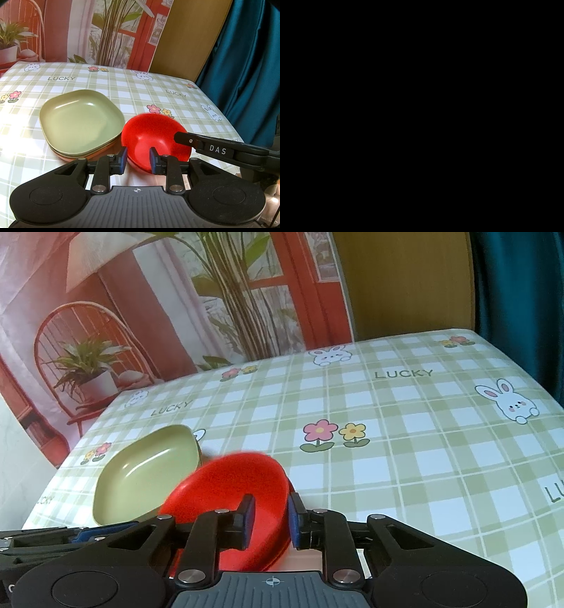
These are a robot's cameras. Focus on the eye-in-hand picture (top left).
Q1. Measure the straight-line distance from the teal curtain seen at [245, 70] to the surface at [214, 75]. A rough figure will do.
A1. 7 inches

Q2. Calculate the distance from the wooden panel seen at [185, 38] to the surface at [186, 147]. A rough figure will do.
A2. 22 inches

Q3. Determine whether the surface at [68, 64] or the surface at [214, 75] is closer to the camera.
A3. The surface at [68, 64]

Q4. Tell me how far it is between the surface at [60, 86] and the surface at [139, 20]. A rough figure will do.
A4. 15 inches

Q5. What depth does the camera see the wooden panel seen at [185, 38] at? A rough figure will do.
A5. 20 inches

Q6. In this picture, how far from the camera is the teal curtain seen at [245, 70]? A rough figure will do.
A6. 17 inches

Q7. Tell me if the surface at [87, 85] is nearer to the camera than 33 inches.
A7. Yes

